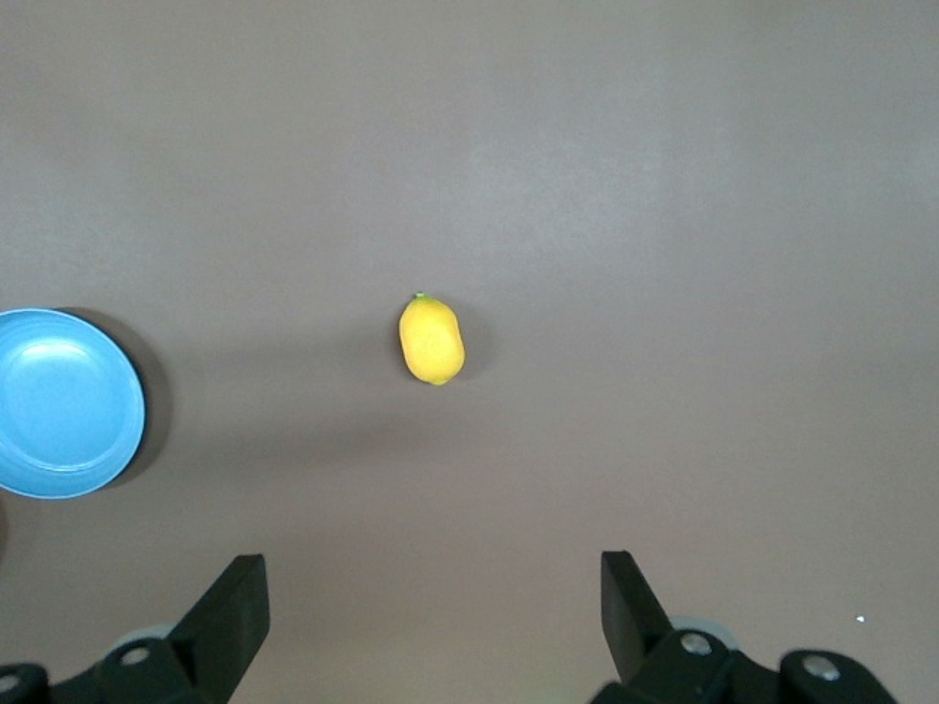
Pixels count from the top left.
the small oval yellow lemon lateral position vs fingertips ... 2.5 centimeters to the left
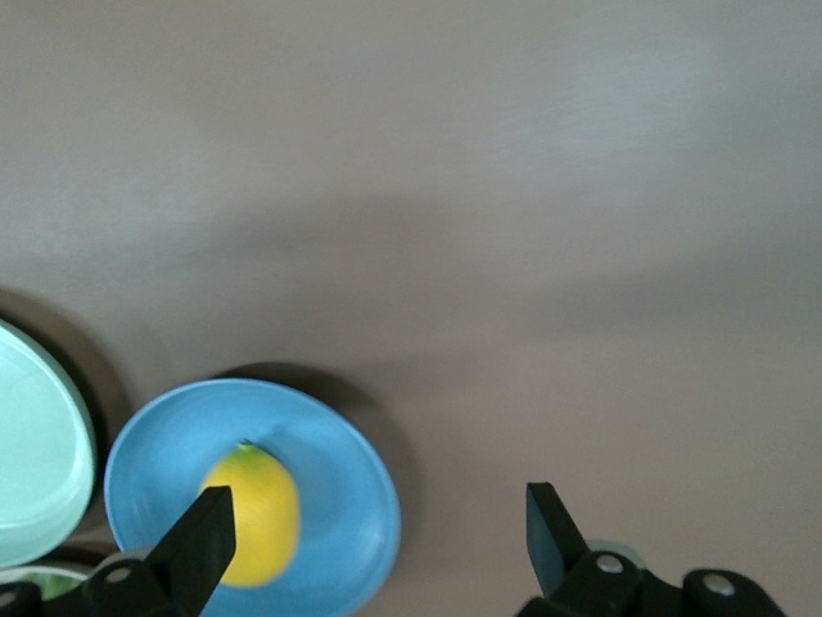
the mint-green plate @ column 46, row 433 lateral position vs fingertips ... 23.7 centimeters to the left
